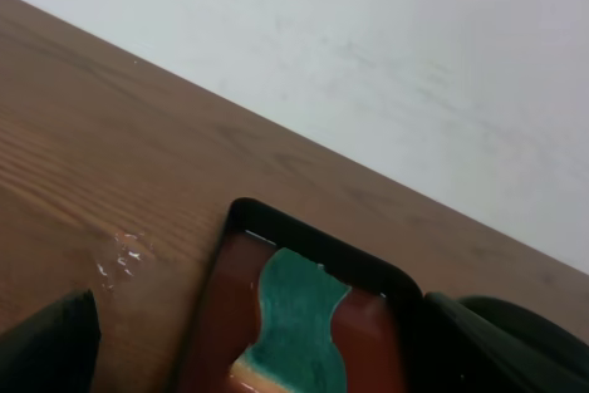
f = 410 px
Which side would I find the green sponge on relative to my fingers, left or right? Tell me briefly.
Going by the photo, right.

Would a 20cm advance of the TCP along its approach vector fall short of the green sponge?
No

